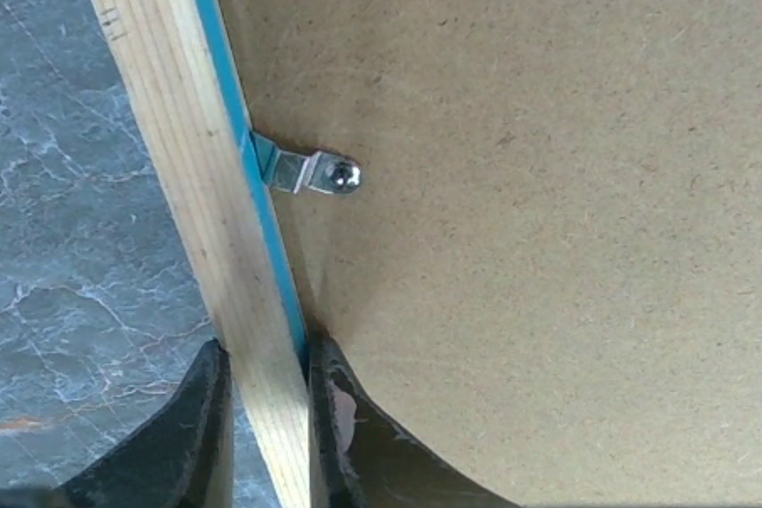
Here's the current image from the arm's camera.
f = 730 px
Distance from the claw tips to the small metal clip is estimated at 4 cm.
